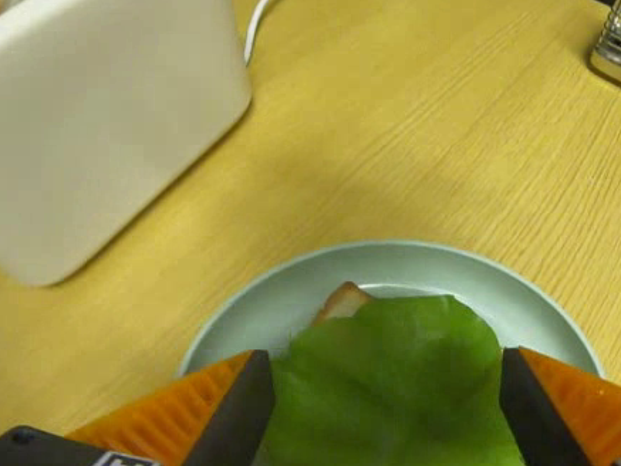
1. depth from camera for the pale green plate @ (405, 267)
0.231 meters
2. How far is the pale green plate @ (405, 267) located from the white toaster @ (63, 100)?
0.189 meters
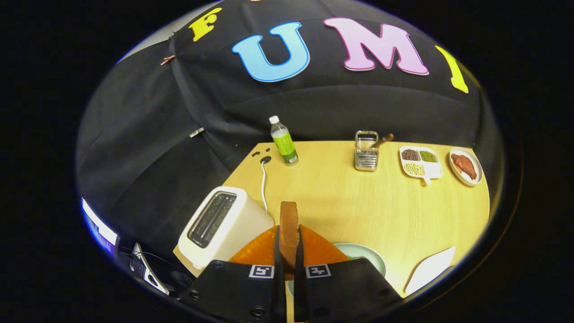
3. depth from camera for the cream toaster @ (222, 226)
0.205 meters
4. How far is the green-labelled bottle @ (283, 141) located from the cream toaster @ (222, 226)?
0.380 meters
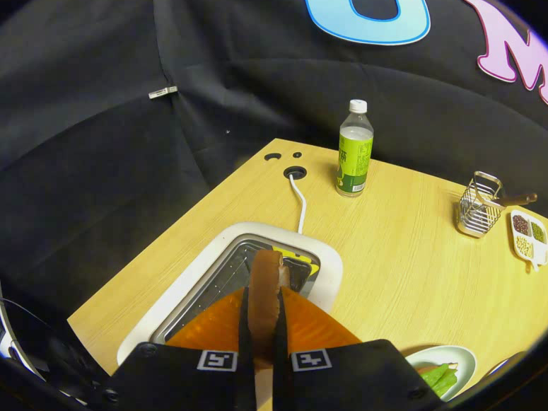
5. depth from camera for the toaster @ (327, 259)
0.160 meters
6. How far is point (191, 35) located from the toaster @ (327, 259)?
0.825 meters
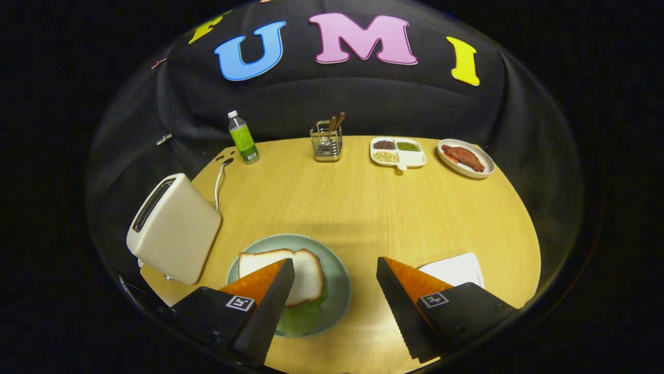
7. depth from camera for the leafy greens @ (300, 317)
0.179 meters
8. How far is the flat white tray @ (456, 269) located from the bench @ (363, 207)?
0.236 meters
